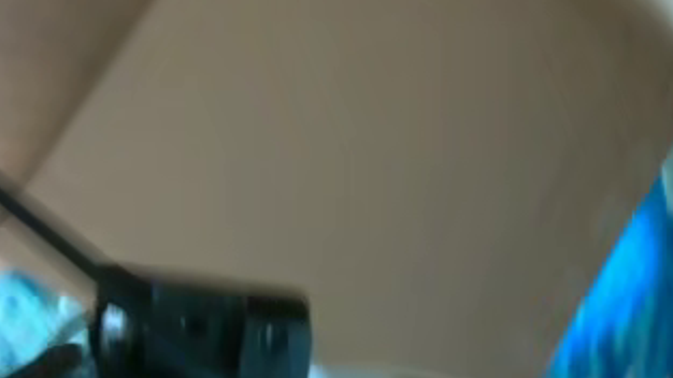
In three-dimensional space, how far apart are point (97, 162) and point (263, 258)?
0.276m

Point (643, 336) or point (72, 69): which one is nearer the camera?
Point (72, 69)

depth from camera for point (379, 327)
1.038m

Depth to point (138, 222), please.
1.035m

what is distance between point (138, 222) and point (125, 74)
0.216m

From this vantage point, how far off is point (125, 74)?
1.031m

what is distance of point (263, 258) to the camera
1.034m

What depth does the camera see point (97, 162) at?
1.034m

